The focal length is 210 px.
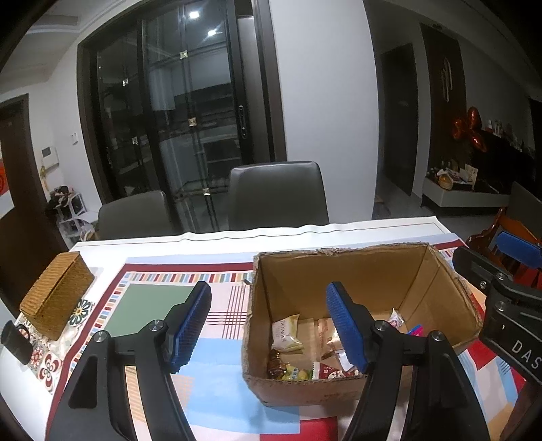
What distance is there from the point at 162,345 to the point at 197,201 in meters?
1.528

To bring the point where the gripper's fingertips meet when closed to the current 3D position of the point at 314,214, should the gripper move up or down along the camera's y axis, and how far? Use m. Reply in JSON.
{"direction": "up", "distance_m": 0.095}

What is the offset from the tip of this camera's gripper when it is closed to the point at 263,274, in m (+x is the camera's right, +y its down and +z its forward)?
(-0.006, 0.018, 0.118)

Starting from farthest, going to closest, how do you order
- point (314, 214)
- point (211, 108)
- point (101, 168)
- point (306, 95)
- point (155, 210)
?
point (101, 168), point (211, 108), point (306, 95), point (314, 214), point (155, 210)

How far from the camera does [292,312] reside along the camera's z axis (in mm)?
291

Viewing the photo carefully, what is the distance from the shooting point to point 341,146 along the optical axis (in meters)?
1.113

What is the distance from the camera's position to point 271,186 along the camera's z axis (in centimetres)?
78.4

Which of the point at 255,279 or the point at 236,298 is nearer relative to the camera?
the point at 255,279

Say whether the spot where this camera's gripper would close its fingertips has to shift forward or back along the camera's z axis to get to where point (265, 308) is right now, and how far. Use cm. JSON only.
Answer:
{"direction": "forward", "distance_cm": 11.8}

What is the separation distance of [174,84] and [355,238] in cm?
138.9

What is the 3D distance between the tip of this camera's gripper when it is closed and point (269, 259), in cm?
10.7

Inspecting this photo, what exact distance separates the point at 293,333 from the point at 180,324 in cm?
22.1

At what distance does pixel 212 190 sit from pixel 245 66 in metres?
0.880

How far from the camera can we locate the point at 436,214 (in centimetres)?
177.2

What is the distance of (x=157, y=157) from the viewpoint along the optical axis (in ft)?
4.185

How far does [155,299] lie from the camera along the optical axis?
0.380 meters

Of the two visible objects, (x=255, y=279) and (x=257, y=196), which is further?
(x=257, y=196)

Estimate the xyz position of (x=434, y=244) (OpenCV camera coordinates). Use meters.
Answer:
(0.441, 0.036, 0.423)

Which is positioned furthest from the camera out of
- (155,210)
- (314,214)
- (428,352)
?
(314,214)

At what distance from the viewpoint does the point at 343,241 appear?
492 mm

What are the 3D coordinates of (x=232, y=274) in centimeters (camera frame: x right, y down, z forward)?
(-7.7, 9.3, 43.3)

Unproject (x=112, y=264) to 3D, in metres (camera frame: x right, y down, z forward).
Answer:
(-0.474, 0.101, 0.499)

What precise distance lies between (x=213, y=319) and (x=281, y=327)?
13.2cm

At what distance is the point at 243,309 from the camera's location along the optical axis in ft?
1.145

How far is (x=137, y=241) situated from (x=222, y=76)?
1072 millimetres

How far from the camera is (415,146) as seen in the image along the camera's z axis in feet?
6.507

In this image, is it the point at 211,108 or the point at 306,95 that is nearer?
the point at 306,95
